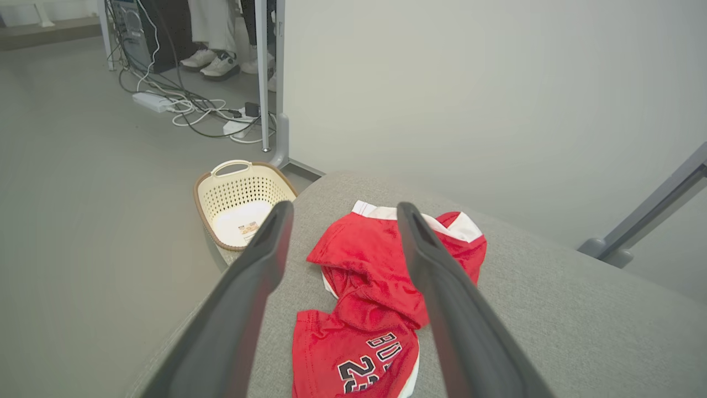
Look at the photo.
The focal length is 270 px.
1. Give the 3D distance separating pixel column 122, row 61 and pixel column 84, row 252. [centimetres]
148.3 cm
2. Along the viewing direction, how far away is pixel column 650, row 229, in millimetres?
602 mm
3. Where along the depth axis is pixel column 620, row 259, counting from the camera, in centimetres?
66.2 cm
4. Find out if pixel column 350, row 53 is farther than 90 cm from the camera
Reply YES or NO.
NO
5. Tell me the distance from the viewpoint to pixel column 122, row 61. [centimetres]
162.4 cm
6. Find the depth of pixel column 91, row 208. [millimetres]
866 mm
